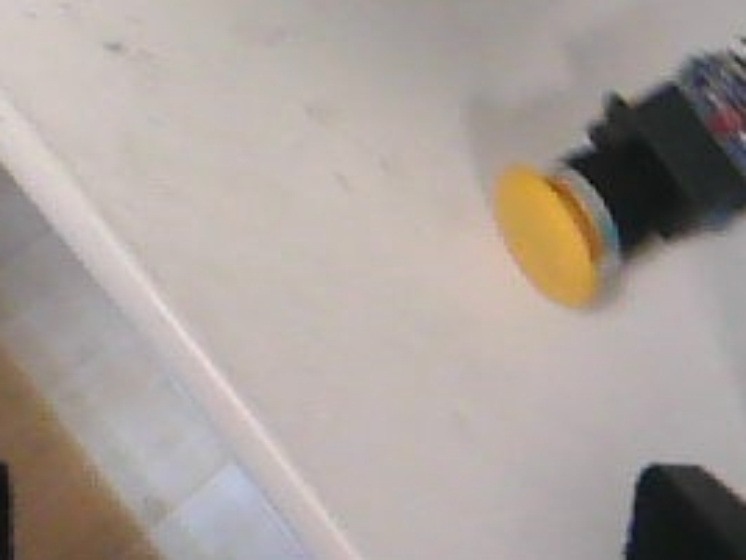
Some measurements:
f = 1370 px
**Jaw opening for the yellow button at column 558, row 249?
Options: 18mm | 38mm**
38mm

